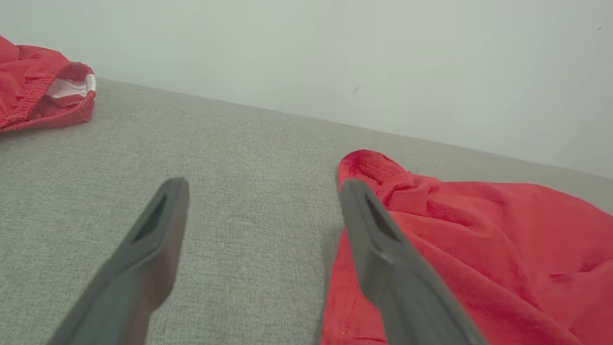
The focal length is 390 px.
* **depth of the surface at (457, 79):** 71.4 cm.
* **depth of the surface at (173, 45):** 59.1 cm.
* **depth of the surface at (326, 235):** 28.6 cm.
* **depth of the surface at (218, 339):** 19.8 cm.
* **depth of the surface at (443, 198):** 34.1 cm.
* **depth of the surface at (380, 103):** 71.0 cm.
